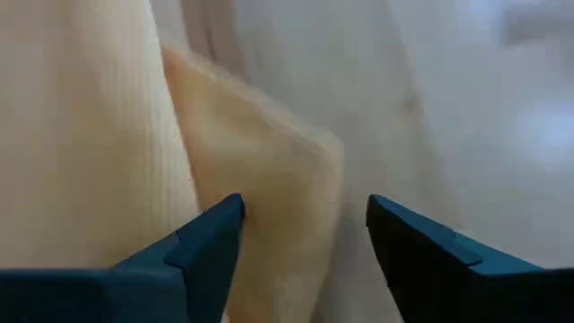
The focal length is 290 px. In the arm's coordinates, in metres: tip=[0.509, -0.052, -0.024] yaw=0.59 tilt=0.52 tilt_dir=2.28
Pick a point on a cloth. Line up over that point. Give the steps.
Cloth: pixel (265, 157)
Going straight down, the gripper lands at: (314, 211)
Offset right in the picture ≈ -0.019 m
Offset up in the picture ≈ 0.022 m
Picture right, in the arm's axes = (cos(yaw), sin(yaw)) = (cos(0.59), sin(0.59)) = (0.831, 0.556)
Picture up, in the arm's axes = (-sin(yaw), cos(yaw)) = (-0.556, 0.831)
Move = offset right * picture right + offset up * picture up = -0.019 * (0.831, 0.556) + 0.022 * (-0.556, 0.831) = (-0.028, 0.008) m
Target = tip + move = (0.509, -0.052) + (-0.028, 0.008) = (0.481, -0.044) m
Distance to move = sqrt((-0.028)^2 + 0.008^2) = 0.029 m
Lined up to begin with (within 0.02 m)? 0.029 >= 0.02, so no
